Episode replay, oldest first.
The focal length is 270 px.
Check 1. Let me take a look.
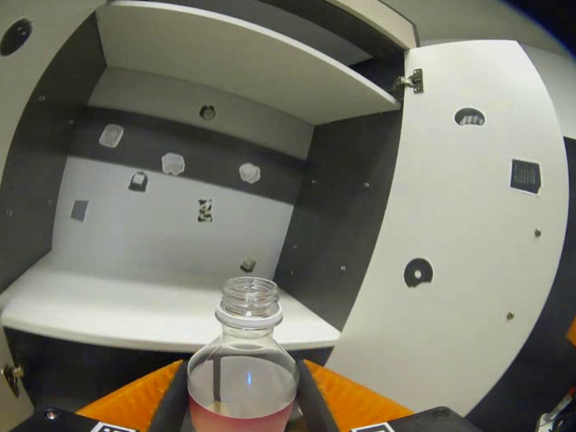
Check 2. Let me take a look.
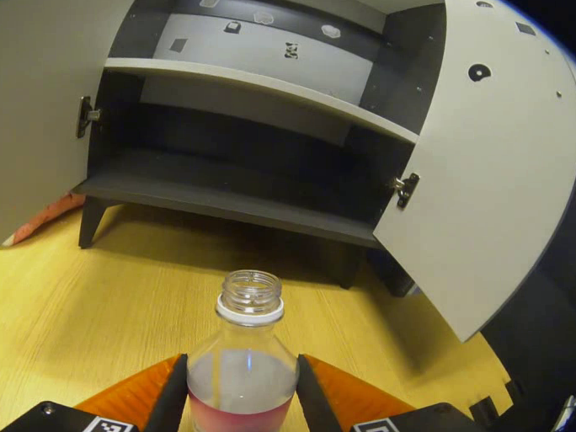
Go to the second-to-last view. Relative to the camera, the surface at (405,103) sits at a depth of 0.394 m.
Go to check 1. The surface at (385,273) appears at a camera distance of 0.356 m.
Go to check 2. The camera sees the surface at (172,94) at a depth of 0.519 m.
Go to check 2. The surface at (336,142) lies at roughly 0.651 m from the camera.
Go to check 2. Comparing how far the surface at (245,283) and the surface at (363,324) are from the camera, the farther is the surface at (363,324).
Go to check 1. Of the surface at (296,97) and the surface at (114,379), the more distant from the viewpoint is the surface at (296,97).
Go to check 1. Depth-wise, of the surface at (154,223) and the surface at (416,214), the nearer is the surface at (416,214).
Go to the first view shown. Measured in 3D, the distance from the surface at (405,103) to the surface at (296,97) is 0.220 m.
